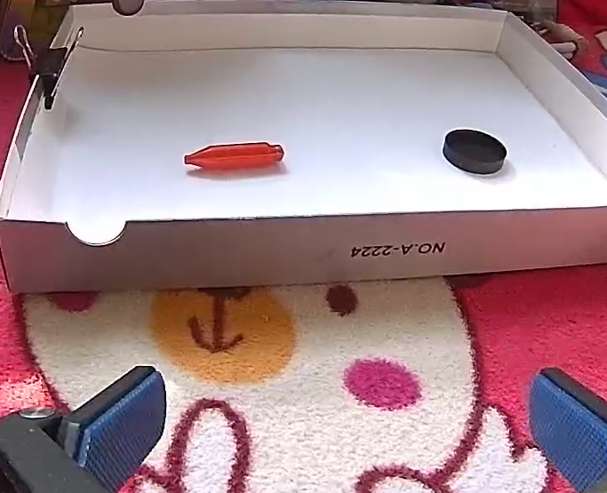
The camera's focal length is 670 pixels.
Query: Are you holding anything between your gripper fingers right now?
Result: No, nothing is held.
Query: is the shallow white cardboard box at column 339, row 255 closer than 100 millimeters to the camera
Result: Nope.
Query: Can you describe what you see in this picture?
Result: I see a shallow white box holding a red pointed object and a round black cap, set on a pink rug with a cartoon animal face, with my blue-padded gripper fingers at the bottom edges.
Query: What's the length of the vector from the black round cap at column 473, row 149 to the spot at pixel column 328, row 484?
Result: Around 205 millimeters.
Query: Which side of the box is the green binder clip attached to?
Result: The binder clip on the left side of the box is black, not green.
